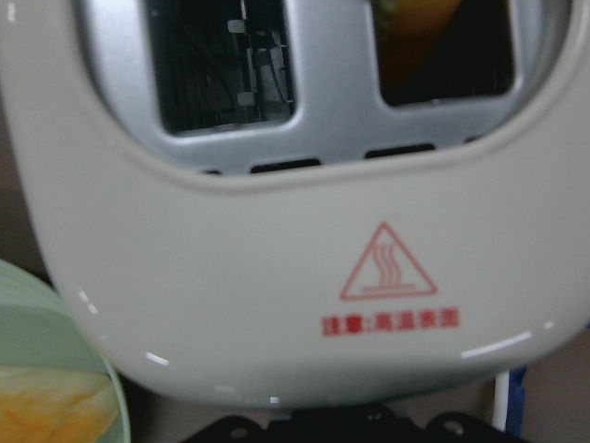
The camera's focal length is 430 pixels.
(1) Depth reading at the point at (439, 109)? I need it in inches. Leave out the unit.
Solution: 3.3
(2) Depth reading at the toaster at pixel (305, 277)? I need it in inches. Leave out the unit.
Solution: 3.2
(3) Depth reading at the point at (571, 188)? I need it in inches. Leave out the unit.
Solution: 3.1
(4) Depth reading at the point at (313, 309)? I need it in inches. Leave out the unit.
Solution: 3.2
(5) Depth reading at the point at (500, 321)? I need it in inches. Leave out the unit.
Solution: 3.2
(6) Depth reading at the point at (294, 423)? I need it in inches. Leave out the unit.
Solution: 4.4
(7) nearer the camera? the point at (0, 317) or the point at (410, 113)
Solution: point at (410, 113)
